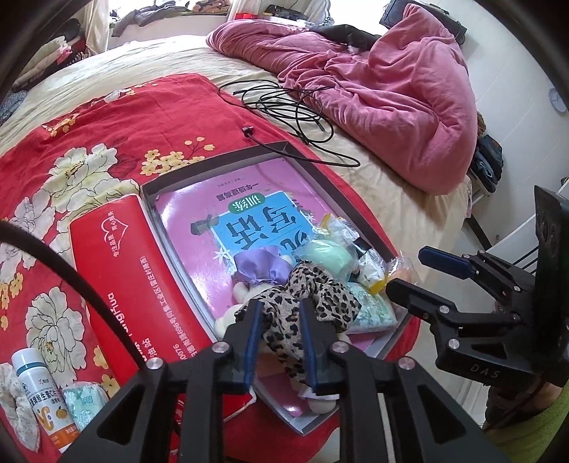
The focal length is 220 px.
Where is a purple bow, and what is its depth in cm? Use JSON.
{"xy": [258, 266], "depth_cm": 19.3}
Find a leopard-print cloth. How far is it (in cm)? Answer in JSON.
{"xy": [336, 306], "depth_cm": 15.0}
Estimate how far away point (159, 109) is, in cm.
33.0
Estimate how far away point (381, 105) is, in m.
0.387
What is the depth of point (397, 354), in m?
0.234
